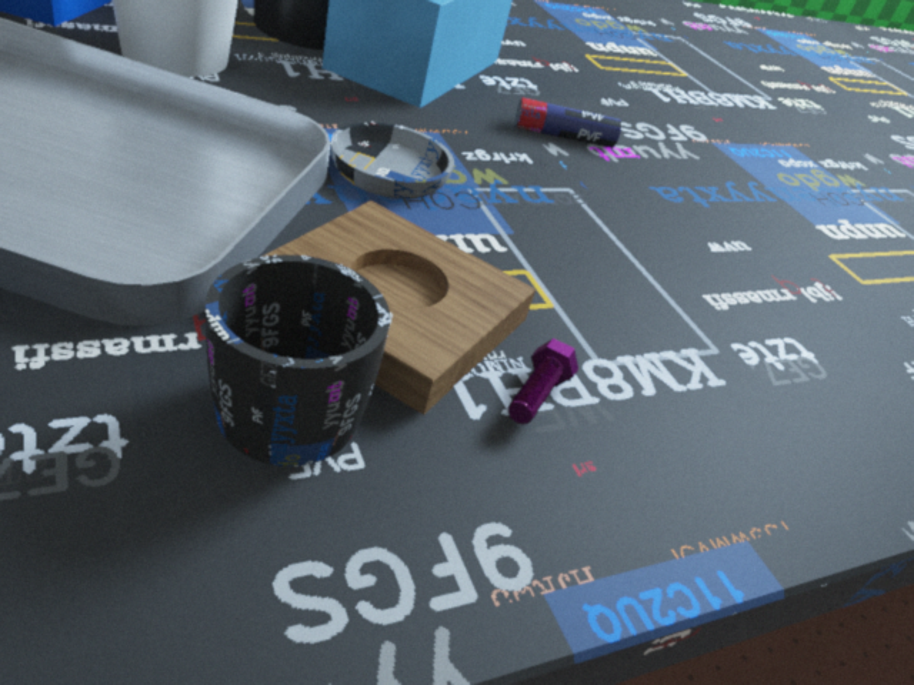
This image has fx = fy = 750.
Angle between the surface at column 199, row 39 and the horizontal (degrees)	83°
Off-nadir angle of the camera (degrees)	52°
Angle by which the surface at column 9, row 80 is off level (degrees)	0°
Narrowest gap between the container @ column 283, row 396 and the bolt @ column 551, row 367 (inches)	2.0 inches
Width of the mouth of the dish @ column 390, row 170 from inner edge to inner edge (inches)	2.3 inches
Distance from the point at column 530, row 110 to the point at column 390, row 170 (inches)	4.8 inches
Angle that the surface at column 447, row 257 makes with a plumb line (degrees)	90°
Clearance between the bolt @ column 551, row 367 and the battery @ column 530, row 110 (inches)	8.7 inches
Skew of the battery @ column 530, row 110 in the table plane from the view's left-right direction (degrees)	0°
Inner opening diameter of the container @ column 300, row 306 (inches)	1.8 inches
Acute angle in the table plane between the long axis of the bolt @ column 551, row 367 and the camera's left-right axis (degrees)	63°
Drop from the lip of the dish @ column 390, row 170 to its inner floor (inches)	0.4 inches
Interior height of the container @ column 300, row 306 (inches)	1.6 inches
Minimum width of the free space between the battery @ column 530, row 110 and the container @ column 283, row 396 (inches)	10.2 inches
